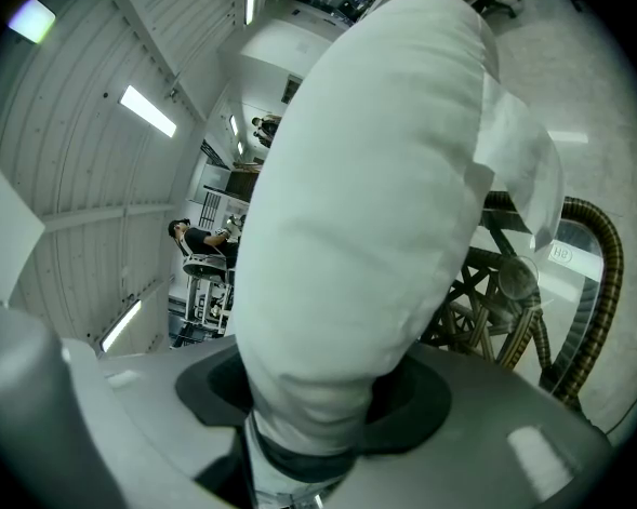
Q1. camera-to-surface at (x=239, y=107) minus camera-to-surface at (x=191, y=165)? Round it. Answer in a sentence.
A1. Relative to the camera, the surface at (x=239, y=107) is deeper than the surface at (x=191, y=165) by 70 cm.

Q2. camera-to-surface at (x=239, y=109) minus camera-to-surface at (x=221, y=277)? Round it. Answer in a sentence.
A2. Relative to the camera, the surface at (x=239, y=109) is deeper than the surface at (x=221, y=277) by 218 cm.

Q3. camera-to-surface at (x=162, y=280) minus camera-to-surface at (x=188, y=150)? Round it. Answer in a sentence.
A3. Relative to the camera, the surface at (x=162, y=280) is deeper than the surface at (x=188, y=150) by 56 cm.

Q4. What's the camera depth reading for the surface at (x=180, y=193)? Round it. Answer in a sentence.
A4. The camera sees the surface at (x=180, y=193) at a depth of 285 cm.

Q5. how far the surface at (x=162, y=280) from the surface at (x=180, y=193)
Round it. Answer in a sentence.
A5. The surface at (x=162, y=280) and the surface at (x=180, y=193) sit about 227 cm from each other.

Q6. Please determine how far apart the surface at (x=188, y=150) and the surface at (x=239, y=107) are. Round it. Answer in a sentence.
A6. From the surface at (x=188, y=150) to the surface at (x=239, y=107) it is 228 cm.

